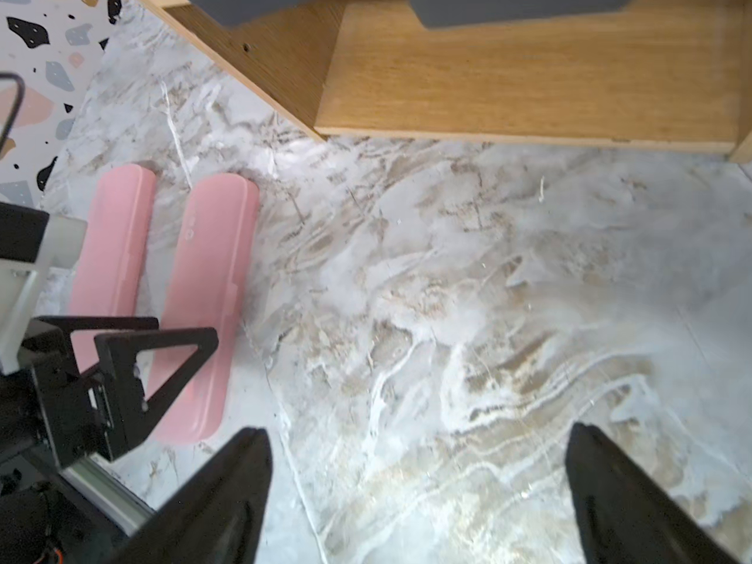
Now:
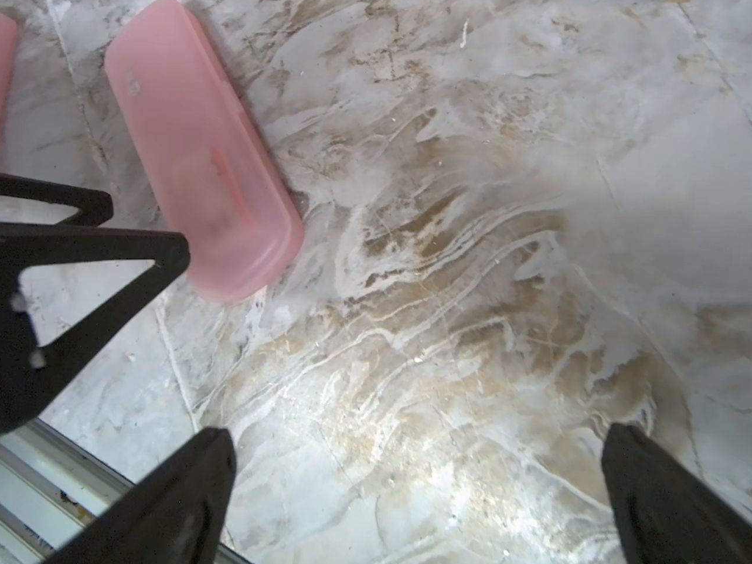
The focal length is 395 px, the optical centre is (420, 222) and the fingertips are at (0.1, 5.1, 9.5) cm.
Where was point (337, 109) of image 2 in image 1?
[433, 255]
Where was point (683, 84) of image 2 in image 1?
out of view
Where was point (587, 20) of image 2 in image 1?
[653, 179]
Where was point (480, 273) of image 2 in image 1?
[577, 413]
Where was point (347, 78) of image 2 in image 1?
[439, 227]
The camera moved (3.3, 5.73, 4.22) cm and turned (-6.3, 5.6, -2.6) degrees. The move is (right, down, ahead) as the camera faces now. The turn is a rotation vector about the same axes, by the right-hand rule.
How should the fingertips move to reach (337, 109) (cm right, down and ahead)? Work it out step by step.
Same point in image 1: (433, 255)
Lens distortion: small, but non-square pixels can throw off triangulation
Estimated depth ≈ 25.4 cm
Right of the camera ≈ -5.3 cm
Down from the camera ≈ -6.8 cm
Offset = (right, down, depth) - fingertips = (-5.3, -6.8, 25.4) - (0.1, 5.1, 9.5) = (-5.4, -11.9, 15.9) cm
Between the fingers? no
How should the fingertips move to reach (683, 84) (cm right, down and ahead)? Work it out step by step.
Same point in image 1: out of view, so can't triangulate
Estimated depth ≈ 20.2 cm
Right of the camera ≈ 13.4 cm
Down from the camera ≈ -6.6 cm
Offset = (right, down, depth) - fingertips = (13.4, -6.6, 20.2) - (0.1, 5.1, 9.5) = (13.3, -11.7, 10.7) cm
Between the fingers? no
